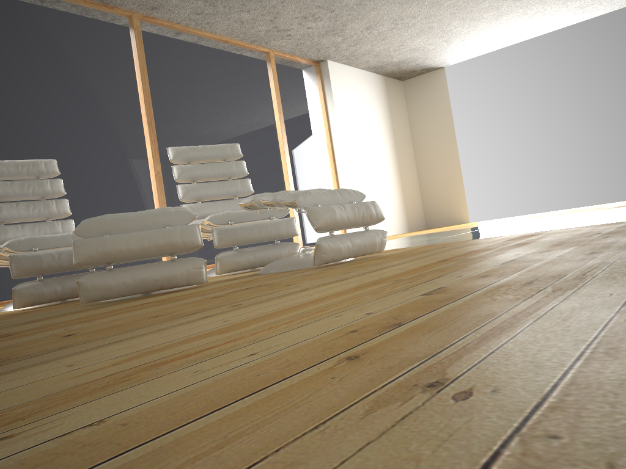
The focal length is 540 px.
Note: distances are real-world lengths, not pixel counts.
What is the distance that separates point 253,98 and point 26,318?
4.33 m

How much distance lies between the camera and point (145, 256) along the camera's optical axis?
2.48 metres

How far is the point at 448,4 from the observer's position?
234 inches

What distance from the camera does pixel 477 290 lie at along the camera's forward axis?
108 cm

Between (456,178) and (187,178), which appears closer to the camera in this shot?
(187,178)

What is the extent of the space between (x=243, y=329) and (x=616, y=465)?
790 millimetres

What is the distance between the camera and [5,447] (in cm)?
52

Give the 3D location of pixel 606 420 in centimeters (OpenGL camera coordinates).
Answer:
(20, -14, -37)

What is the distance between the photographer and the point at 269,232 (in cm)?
337

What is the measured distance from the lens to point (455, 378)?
0.52 meters

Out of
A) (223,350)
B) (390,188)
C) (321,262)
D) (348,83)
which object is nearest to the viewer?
(223,350)

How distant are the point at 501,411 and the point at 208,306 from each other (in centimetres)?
124

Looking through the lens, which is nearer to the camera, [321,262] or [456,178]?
[321,262]

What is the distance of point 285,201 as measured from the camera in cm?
271

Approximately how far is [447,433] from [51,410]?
48 cm

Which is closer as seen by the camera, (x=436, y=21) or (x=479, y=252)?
(x=479, y=252)

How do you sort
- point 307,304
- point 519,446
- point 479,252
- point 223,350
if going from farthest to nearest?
point 479,252 → point 307,304 → point 223,350 → point 519,446

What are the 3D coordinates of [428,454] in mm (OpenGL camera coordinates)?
(77, -157, -361)

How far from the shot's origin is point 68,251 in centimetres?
299

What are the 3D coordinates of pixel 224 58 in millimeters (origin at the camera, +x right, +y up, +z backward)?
(-963, 1727, -5867)

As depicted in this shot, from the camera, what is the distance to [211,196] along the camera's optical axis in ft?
12.9

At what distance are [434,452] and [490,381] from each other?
156mm

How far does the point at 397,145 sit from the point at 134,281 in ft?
21.3
